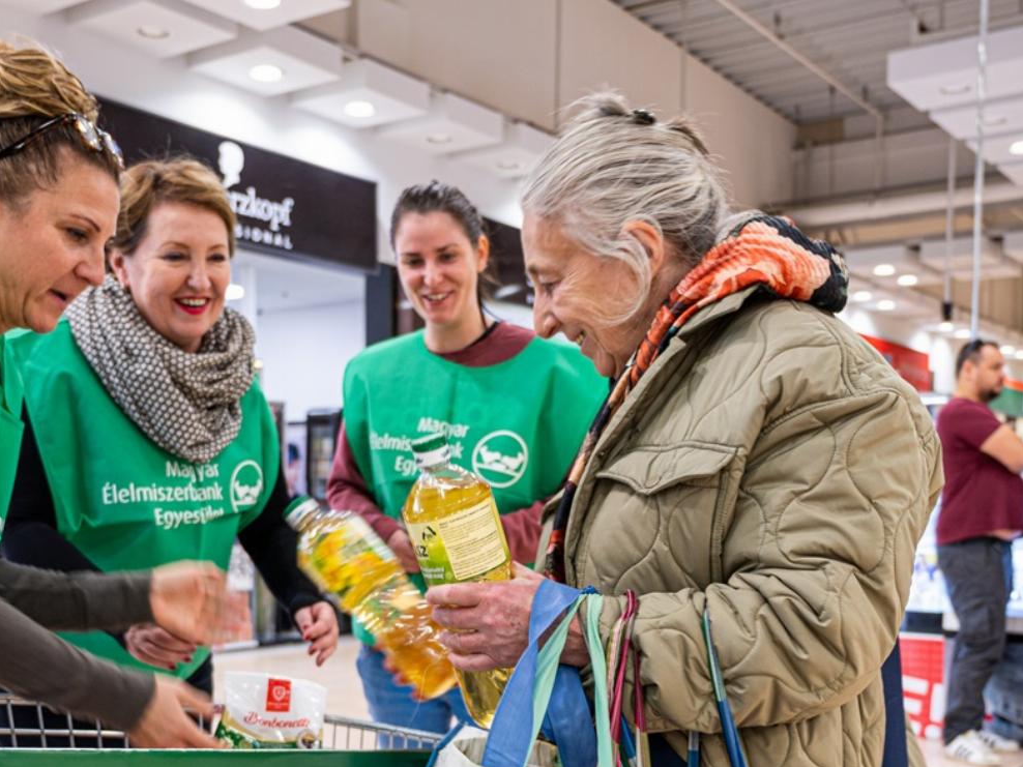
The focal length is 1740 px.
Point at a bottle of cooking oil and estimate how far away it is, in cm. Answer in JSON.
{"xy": [458, 546], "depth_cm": 161.4}
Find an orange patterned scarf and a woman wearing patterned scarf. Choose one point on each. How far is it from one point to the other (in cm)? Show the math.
Orange patterned scarf: at (698, 292), depth ≈ 155.8 cm
Woman wearing patterned scarf: at (721, 479), depth ≈ 148.1 cm
Difference across the image ≈ 16.7 cm
Depth difference = 155.8 - 148.1 = 7.7 cm
Total distance = √(difference across the image² + depth difference²) = √(16.7² + 7.7²) = 18.4 cm
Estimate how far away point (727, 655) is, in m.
1.438
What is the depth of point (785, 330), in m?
1.513
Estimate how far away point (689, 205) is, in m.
1.636
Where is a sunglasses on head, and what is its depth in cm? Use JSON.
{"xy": [63, 120], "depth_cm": 169.7}
